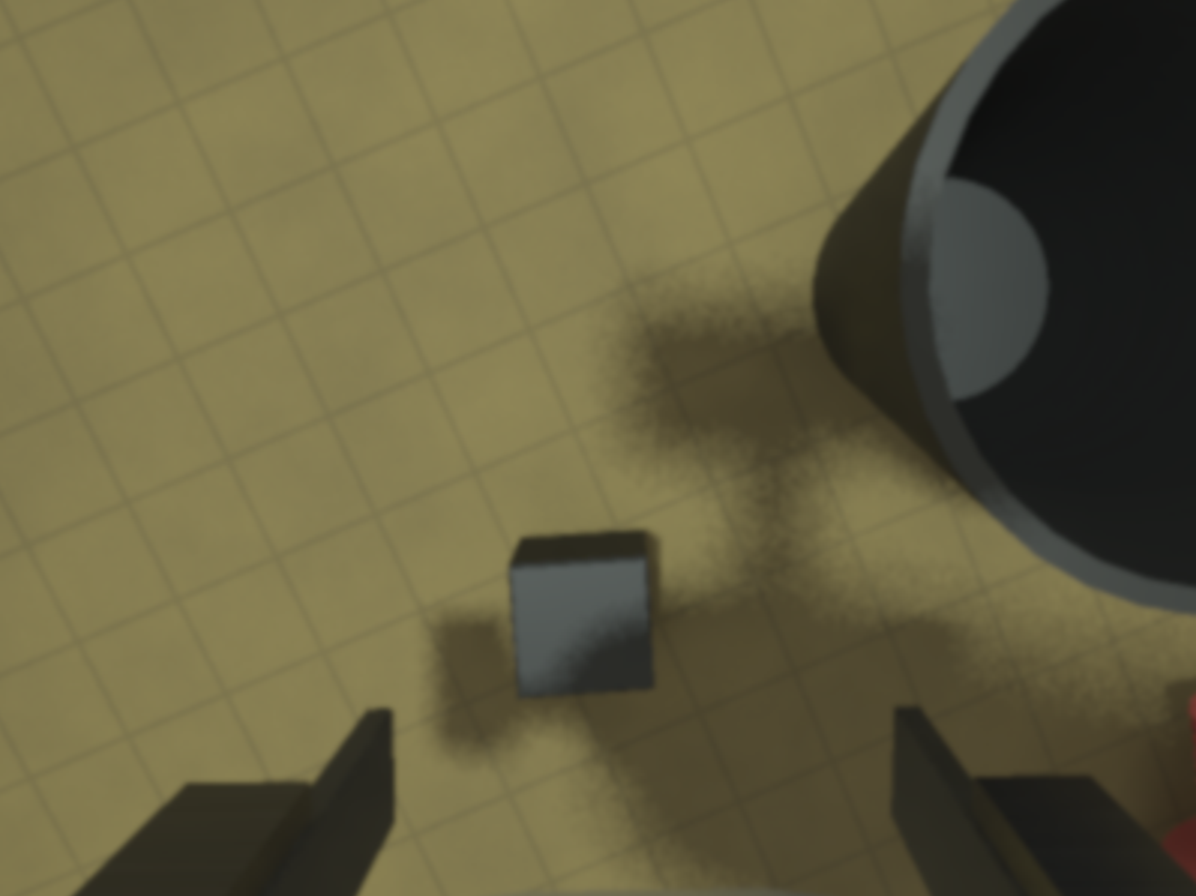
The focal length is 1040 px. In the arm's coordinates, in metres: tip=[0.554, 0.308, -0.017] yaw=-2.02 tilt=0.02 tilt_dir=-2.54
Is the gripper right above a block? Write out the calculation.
Block: at (580, 612)
Going straight down, the gripper lands at: (642, 676)
Offset right in the image ≈ -0.011 m
Offset up in the image ≈ 0.012 m
Image right, in the arm's axes = (cos(yaw), sin(yaw)) = (cos(-2.02), sin(-2.02)) = (-0.434, -0.901)
Image up, in the arm's axes = (-sin(yaw), cos(yaw)) = (0.901, -0.434)
Move = offset right × image right + offset up × image up = -0.011 × (-0.434, -0.901) + 0.012 × (0.901, -0.434) = (0.016, 0.005) m
Goal = tip + move = (0.554, 0.308) + (0.016, 0.005) = (0.570, 0.313) m
Length of the move = √(0.016² + 0.005²) = 0.017 m
Lined up (within 0.02 m)? 0.017 < 0.02, so yes
